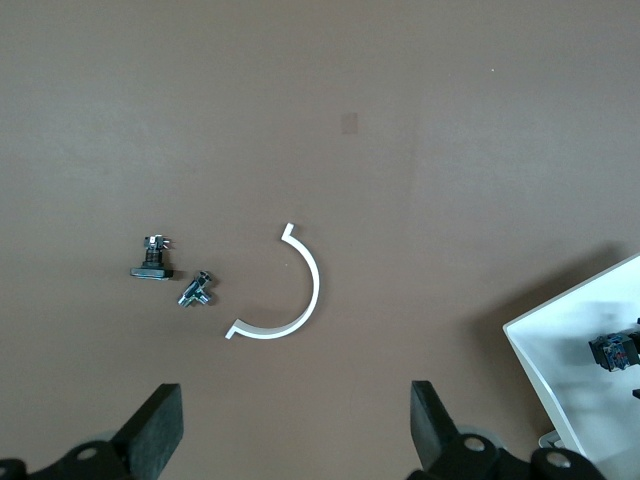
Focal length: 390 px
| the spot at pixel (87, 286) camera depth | 58.2 cm. |
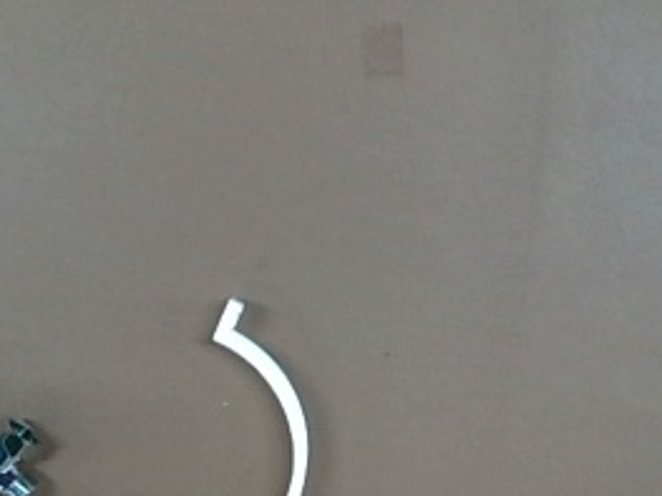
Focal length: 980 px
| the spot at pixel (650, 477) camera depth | 57.2 cm. |
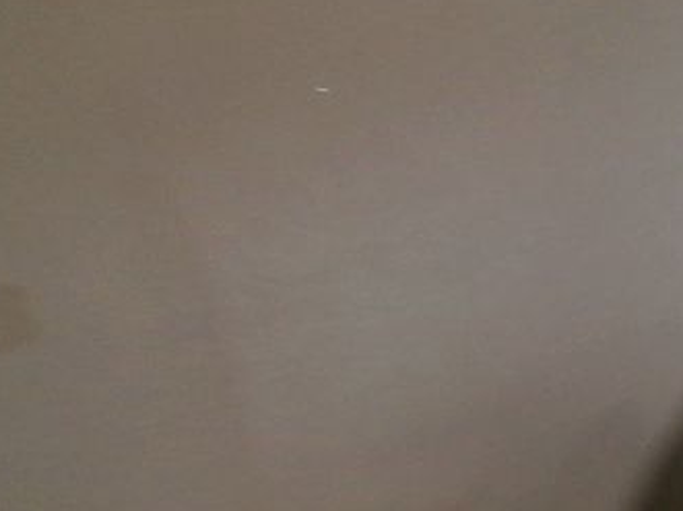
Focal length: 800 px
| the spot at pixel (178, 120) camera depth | 44.0 cm. |
